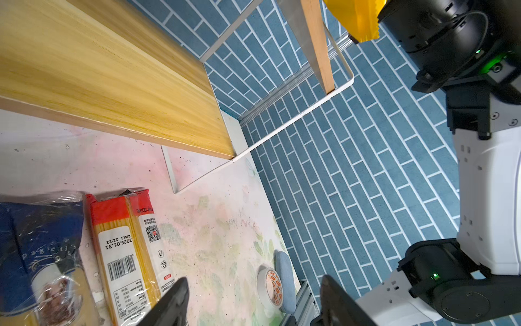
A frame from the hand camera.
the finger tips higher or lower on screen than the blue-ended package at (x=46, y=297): higher
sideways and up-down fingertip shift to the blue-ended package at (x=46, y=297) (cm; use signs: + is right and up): [-19.4, -8.2]
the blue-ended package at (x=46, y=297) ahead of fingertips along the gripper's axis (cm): 4.0
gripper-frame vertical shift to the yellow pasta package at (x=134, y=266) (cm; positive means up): -12.0
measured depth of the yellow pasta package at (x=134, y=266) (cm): 23.8
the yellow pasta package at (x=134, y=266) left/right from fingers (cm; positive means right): -15.6
